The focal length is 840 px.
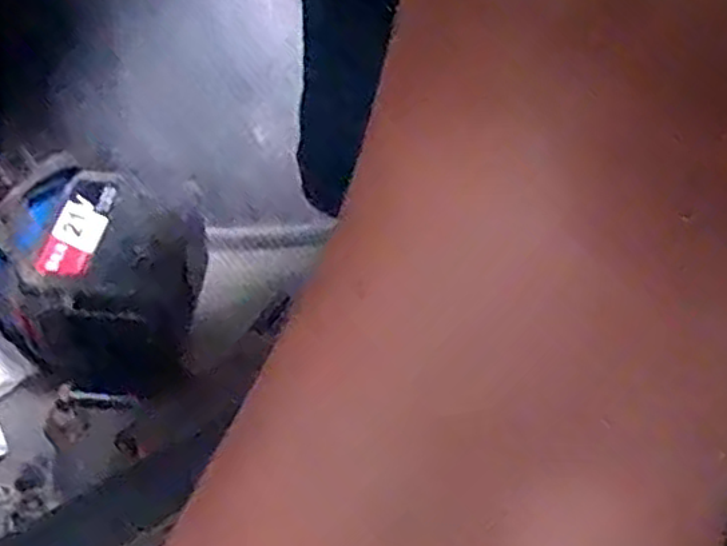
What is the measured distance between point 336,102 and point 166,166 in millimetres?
153

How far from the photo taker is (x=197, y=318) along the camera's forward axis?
542 millimetres

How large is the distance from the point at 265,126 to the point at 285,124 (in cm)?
2.7

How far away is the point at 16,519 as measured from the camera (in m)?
0.447

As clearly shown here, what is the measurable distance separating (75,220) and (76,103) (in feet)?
0.434

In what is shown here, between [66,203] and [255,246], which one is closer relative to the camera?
[66,203]

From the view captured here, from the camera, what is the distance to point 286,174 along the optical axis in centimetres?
58.7

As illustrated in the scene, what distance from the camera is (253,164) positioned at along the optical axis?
57.2 cm

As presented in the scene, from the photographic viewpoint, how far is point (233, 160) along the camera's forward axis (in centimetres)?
56.3

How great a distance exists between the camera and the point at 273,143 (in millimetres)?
585

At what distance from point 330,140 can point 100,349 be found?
0.191 meters

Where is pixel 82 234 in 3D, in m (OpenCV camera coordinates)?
(-0.163, -0.022, 0.485)

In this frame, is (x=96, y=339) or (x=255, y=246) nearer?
(x=96, y=339)

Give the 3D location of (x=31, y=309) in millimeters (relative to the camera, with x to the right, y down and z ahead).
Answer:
(-185, 20, 464)

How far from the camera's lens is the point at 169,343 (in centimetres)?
53.0

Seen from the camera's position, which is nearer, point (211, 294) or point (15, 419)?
point (15, 419)

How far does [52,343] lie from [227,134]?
0.182m

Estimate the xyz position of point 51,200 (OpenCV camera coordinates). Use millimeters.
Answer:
(-184, -42, 494)

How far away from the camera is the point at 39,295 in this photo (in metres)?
0.461

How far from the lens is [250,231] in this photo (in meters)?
0.566

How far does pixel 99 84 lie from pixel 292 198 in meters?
0.158
